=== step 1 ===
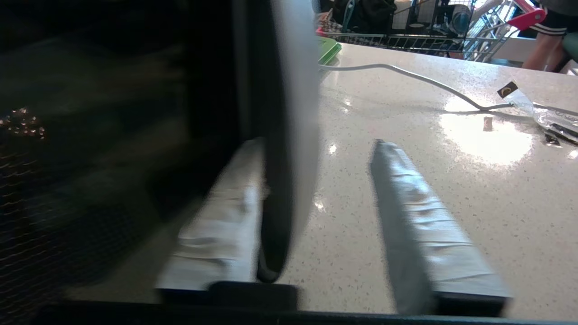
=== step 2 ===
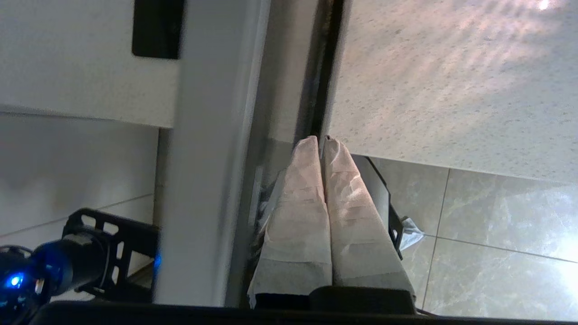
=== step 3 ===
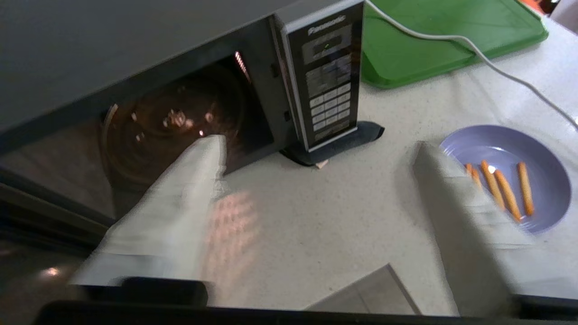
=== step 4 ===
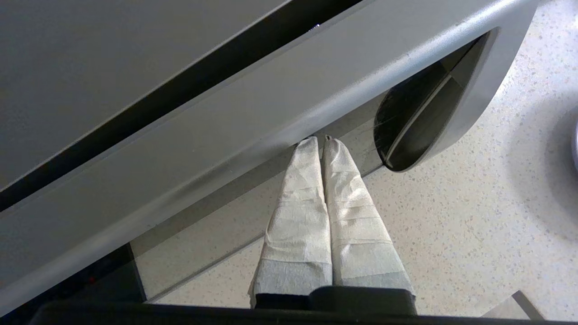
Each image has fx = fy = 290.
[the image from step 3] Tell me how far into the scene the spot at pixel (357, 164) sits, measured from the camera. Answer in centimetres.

Estimated at 52.8 centimetres.

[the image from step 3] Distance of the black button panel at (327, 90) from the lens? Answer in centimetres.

40.4 centimetres or so.

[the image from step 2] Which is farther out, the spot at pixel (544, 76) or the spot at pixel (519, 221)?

The spot at pixel (519, 221) is deeper.

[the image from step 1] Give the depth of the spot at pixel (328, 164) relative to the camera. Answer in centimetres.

39.1 centimetres, roughly.

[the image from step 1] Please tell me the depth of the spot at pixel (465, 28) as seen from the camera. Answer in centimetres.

Close to 107.6 centimetres.

